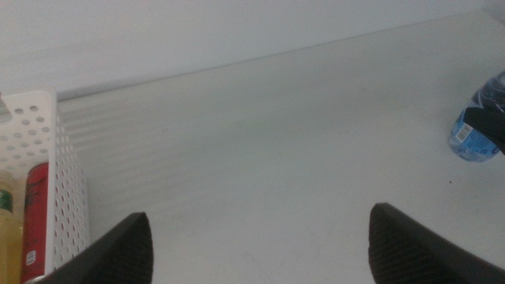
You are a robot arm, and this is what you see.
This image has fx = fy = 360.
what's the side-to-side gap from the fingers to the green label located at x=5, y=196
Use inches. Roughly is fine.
left 12
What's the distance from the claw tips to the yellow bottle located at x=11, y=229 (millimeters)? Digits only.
365
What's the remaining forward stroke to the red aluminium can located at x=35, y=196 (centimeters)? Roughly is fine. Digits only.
26
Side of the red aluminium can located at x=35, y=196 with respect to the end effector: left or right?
left
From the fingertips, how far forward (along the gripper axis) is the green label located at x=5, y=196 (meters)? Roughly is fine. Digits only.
0.27
